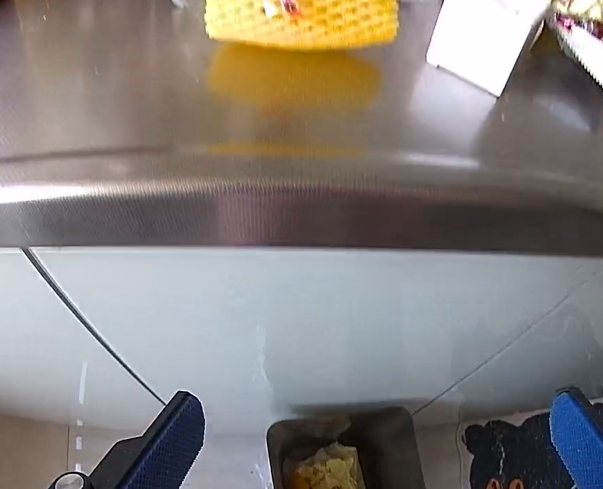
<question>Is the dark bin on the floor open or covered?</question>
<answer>The dark bin is open at the top, with some yellowish contents visible inside.</answer>
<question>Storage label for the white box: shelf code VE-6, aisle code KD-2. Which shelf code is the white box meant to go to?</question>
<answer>The white box should go to shelf VE-6.</answer>
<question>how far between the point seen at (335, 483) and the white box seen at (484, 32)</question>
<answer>68.0 cm.</answer>
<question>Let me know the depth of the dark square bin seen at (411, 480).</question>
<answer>51.4 cm.</answer>
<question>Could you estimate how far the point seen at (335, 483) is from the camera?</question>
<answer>63.3 cm.</answer>
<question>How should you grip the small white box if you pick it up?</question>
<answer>Gently by its sides, without crushing it</answer>
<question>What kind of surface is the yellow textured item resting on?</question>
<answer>A shiny metal counter</answer>
